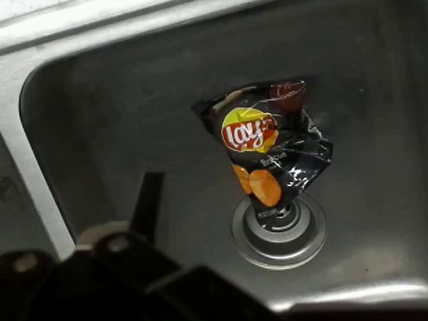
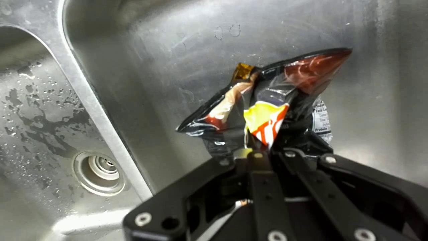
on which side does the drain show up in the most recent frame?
Left.
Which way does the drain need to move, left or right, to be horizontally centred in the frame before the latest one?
Left.
